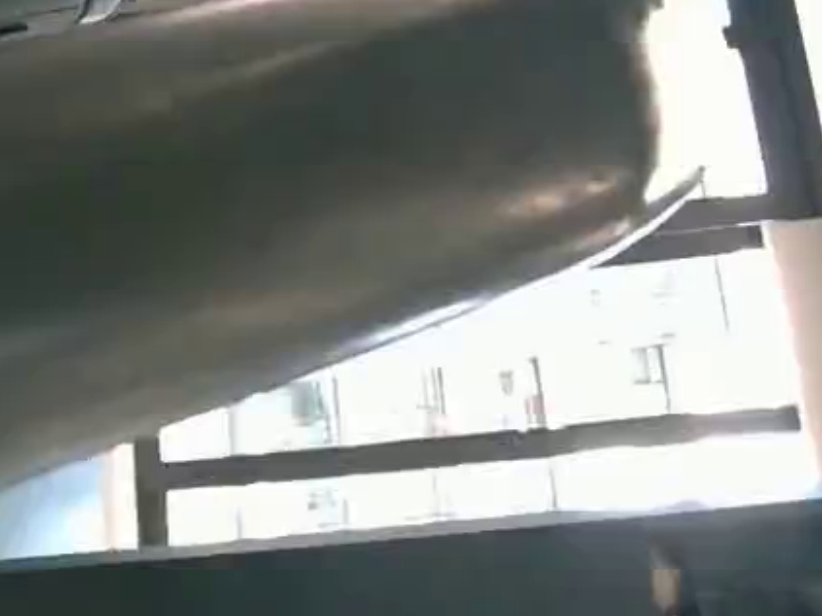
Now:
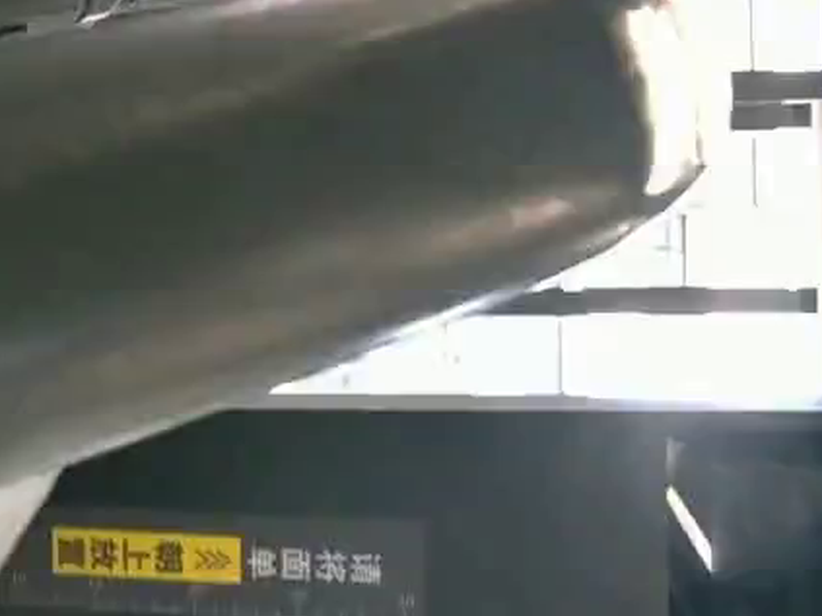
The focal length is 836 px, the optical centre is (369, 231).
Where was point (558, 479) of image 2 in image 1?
[562, 610]
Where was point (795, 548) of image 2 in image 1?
out of view
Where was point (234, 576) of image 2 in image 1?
out of view
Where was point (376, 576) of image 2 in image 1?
out of view
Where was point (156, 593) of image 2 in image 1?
out of view
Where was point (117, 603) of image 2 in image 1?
out of view
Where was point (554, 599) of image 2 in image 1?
out of view
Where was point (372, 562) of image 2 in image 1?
out of view
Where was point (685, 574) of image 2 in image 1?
out of view
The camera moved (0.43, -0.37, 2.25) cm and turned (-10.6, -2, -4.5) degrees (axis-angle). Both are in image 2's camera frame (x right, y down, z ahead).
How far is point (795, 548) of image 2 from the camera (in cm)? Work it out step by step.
Same point in image 1: out of view, so can't triangulate
Estimated depth ≈ 33.1 cm
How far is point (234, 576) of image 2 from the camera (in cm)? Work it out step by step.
Same point in image 1: out of view, so can't triangulate
Estimated depth ≈ 34.7 cm
